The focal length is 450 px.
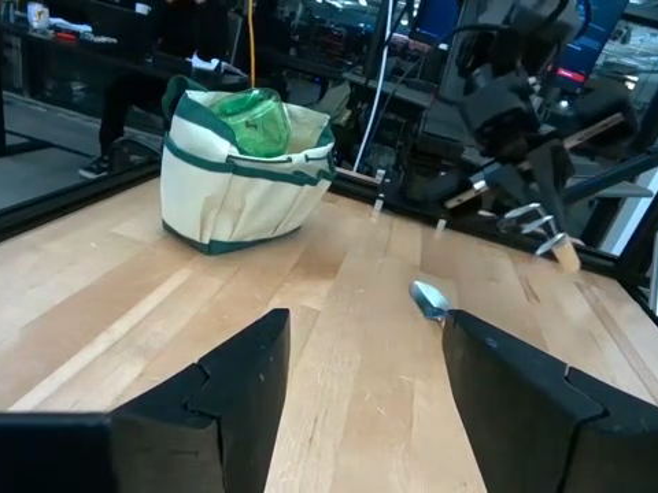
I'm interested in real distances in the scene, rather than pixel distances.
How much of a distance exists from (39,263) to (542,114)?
0.461 m

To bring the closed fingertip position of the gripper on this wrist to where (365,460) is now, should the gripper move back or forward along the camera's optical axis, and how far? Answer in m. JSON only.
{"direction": "forward", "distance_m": 0.171}

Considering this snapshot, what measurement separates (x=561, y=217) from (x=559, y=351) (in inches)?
6.38

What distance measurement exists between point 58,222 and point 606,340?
0.623 m

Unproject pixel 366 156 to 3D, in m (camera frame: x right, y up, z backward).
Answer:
(0.109, 0.261, -1.296)

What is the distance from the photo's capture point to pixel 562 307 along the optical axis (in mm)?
578

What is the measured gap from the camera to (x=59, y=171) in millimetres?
2523

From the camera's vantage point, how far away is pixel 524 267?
67.5 cm

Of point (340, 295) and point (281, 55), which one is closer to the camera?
point (340, 295)

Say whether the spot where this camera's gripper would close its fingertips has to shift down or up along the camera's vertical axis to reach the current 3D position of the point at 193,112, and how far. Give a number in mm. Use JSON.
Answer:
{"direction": "up", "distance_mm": 145}

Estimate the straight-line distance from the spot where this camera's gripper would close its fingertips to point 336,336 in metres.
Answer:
0.291

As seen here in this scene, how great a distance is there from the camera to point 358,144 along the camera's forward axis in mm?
1346

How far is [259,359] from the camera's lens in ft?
0.250

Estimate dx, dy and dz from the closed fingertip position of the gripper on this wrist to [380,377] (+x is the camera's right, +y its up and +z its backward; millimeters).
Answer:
(32, -86, -249)

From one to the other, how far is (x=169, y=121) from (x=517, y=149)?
1.090 ft

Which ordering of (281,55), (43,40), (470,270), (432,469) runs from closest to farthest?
(432,469) < (470,270) < (43,40) < (281,55)

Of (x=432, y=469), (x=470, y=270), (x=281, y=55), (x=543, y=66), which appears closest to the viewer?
(x=432, y=469)

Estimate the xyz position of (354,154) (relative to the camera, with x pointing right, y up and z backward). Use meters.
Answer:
(0.075, 0.277, -1.336)

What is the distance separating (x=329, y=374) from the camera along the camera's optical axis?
0.346 metres

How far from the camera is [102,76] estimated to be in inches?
128.49

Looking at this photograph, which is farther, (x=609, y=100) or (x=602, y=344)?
(x=602, y=344)

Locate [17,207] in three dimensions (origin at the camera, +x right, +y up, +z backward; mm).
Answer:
(-302, 38, -423)

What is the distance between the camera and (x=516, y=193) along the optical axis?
0.418 metres

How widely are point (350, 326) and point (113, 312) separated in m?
0.202

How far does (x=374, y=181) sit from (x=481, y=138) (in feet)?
1.380

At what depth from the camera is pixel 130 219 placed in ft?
1.611

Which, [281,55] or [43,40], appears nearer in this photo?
[43,40]
